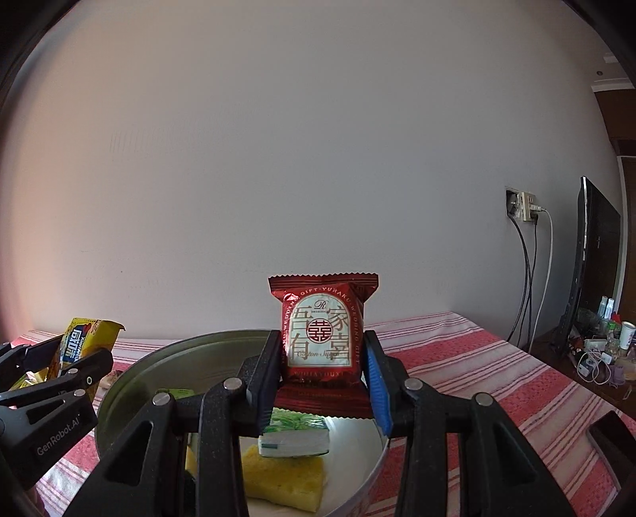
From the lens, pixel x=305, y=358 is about 9.2 cm away.
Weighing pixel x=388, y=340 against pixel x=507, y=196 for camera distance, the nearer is pixel x=388, y=340.
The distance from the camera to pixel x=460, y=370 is 27.7 cm.
